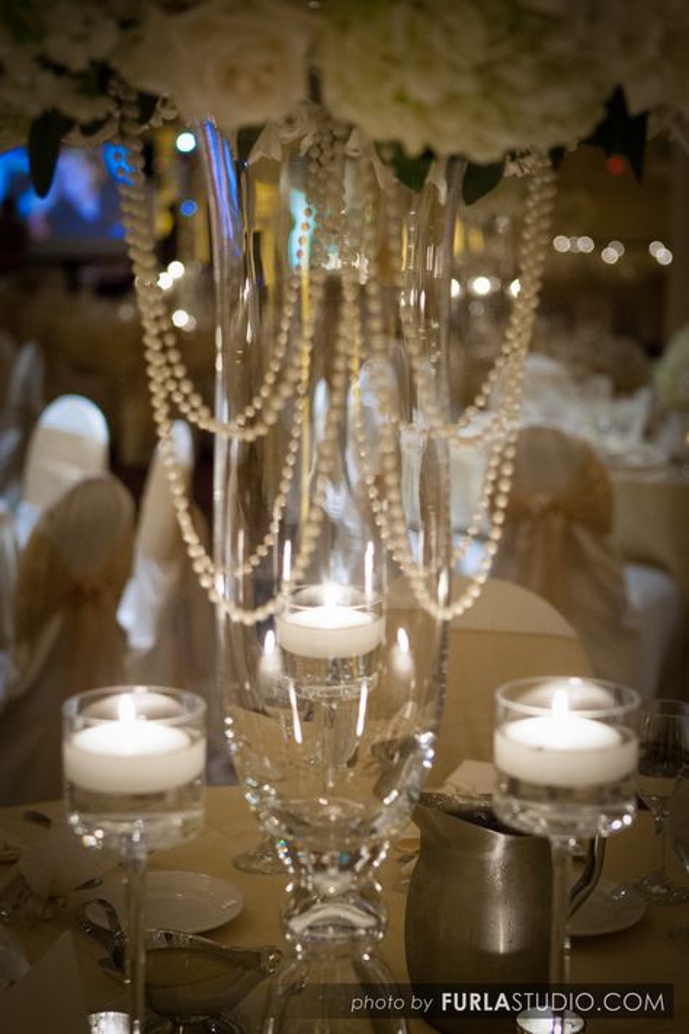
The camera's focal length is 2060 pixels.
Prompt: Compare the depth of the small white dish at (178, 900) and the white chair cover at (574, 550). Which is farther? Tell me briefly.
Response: The white chair cover is more distant.

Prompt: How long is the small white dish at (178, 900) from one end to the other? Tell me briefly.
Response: Looks like 0.15 m.

